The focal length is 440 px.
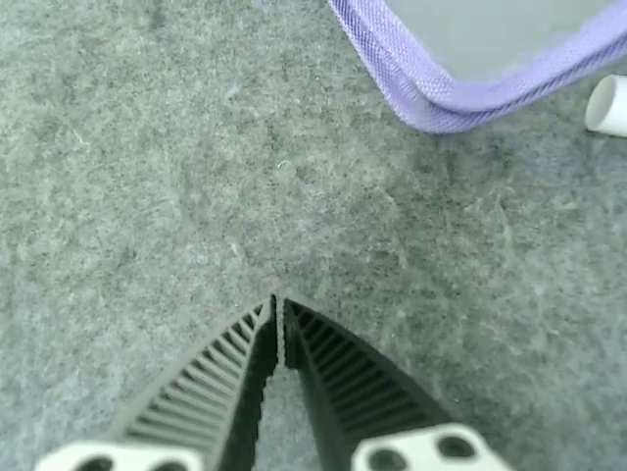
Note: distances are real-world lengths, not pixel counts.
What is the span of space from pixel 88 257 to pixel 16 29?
117 mm

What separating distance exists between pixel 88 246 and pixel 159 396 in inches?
3.78

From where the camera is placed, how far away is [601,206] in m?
0.16

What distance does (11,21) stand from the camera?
0.652 ft

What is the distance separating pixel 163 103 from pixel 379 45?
0.291 feet

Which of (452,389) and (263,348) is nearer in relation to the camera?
(263,348)

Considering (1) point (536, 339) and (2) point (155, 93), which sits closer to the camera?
(1) point (536, 339)

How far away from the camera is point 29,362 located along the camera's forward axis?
0.15 metres

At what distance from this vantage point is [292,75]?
18.0cm

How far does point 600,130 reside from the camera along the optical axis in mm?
160

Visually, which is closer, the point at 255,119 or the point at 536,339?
the point at 536,339

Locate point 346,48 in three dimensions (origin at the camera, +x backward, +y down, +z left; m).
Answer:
(-0.182, -0.077, -0.014)

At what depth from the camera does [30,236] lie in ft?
0.55

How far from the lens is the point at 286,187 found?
0.546 feet

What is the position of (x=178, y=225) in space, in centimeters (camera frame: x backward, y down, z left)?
(-16.5, -0.4, 4.9)

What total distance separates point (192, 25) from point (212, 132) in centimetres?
5.4

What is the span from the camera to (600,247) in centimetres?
15.4

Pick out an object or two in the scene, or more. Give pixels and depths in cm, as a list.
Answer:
- pouch [460,93]: 14.8 cm
